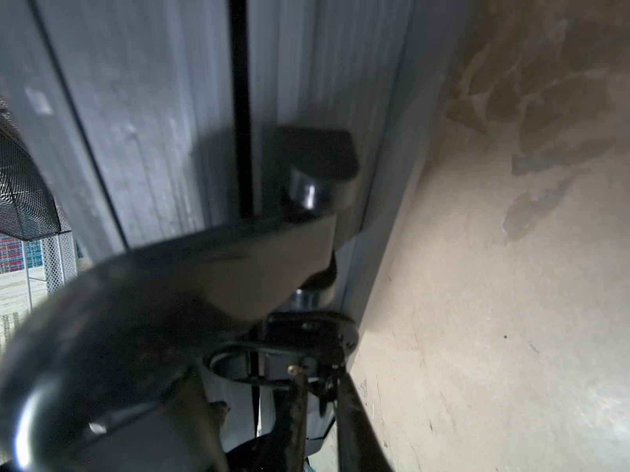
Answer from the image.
Distance, the surface at (404, 431) to the surface at (567, 73)? Measure in inches. Answer: 10.4 inches
I'm trying to tell which is farther from the camera, the surface at (591, 190) or the surface at (468, 94). Answer: The surface at (468, 94)
Where along the depth axis is the surface at (435, 382), counting from the camera? Measure in inches. Answer: 7.6 inches
